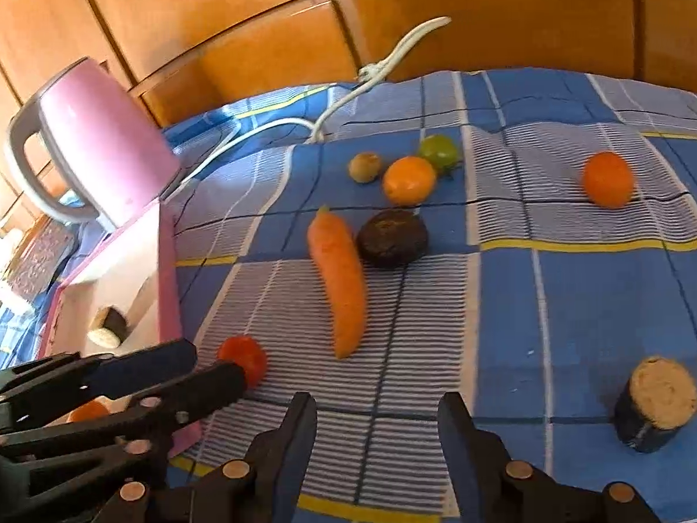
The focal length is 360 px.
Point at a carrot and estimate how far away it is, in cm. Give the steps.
Pixel: (330, 242)
Opposite edges: (324, 284), (363, 275)
Size in the image = √((363 − 324)² + (284 − 275)²) = 40 px
Real size ≈ 2.3 cm
Distance from the camera = focal length × real size / size in the image = 360 × 2.3 / 40 = 20.7 cm
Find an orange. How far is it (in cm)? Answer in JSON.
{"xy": [408, 181], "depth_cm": 23.8}
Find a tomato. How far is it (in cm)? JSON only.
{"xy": [239, 349], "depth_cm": 17.9}
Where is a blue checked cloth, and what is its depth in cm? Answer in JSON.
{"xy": [537, 296], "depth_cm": 17.7}
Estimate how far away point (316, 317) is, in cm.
20.8
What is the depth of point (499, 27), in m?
0.325
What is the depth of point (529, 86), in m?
0.318
